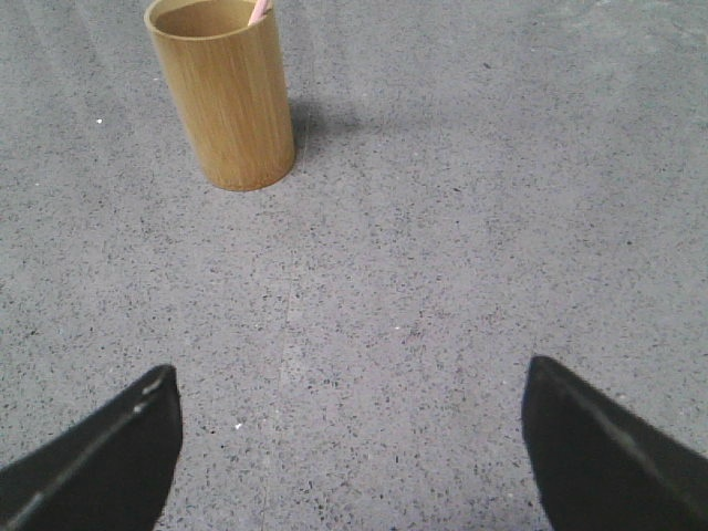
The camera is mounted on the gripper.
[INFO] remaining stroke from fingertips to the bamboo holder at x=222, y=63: 27 cm
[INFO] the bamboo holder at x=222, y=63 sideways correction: 9 cm left
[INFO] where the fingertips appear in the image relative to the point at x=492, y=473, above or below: above
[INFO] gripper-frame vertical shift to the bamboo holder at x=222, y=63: 6 cm up
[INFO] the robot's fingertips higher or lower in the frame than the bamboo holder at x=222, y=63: lower
